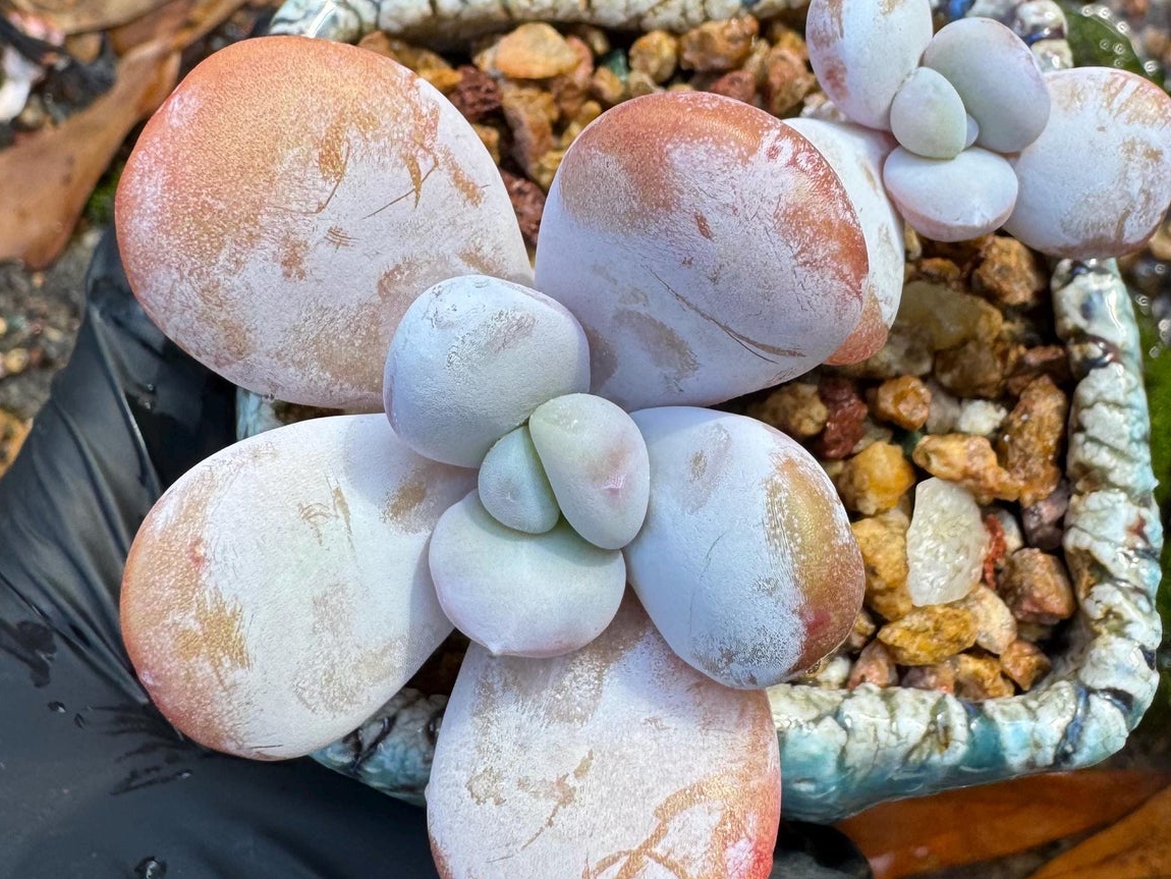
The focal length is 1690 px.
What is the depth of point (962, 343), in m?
0.184
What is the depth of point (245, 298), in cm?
15.5
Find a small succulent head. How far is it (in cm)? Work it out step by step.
Position in the image: (993, 122)
Edges: (810, 16), (1163, 217)
Size in the image = sqrt((1163 - 810)**2 + (217 - 16)**2) = 406 px
Physical size ~ 4.0 cm
Distance = focal length * physical size / size in the image = 1690 * 4.0 / 406 = 16.7 cm
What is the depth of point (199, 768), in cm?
21.4
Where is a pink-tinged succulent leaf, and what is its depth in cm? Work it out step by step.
Position in the image: (307, 215)
Edges: (124, 257), (495, 168)
Size in the image = sqrt((495 - 124)**2 + (257 - 168)**2) = 382 px
Physical size ~ 3.5 cm
Distance = focal length * physical size / size in the image = 1690 * 3.5 / 382 = 15.5 cm
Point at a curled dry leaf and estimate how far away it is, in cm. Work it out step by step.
Position in the image: (993, 820)
Edges: (860, 846), (1166, 781)
Size in the image = sqrt((1166 - 860)**2 + (846 - 781)**2) = 313 px
Physical size ~ 4.5 cm
Distance = focal length * physical size / size in the image = 1690 * 4.5 / 313 = 24.3 cm
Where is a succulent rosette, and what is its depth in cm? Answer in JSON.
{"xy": [507, 472], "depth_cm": 14.6}
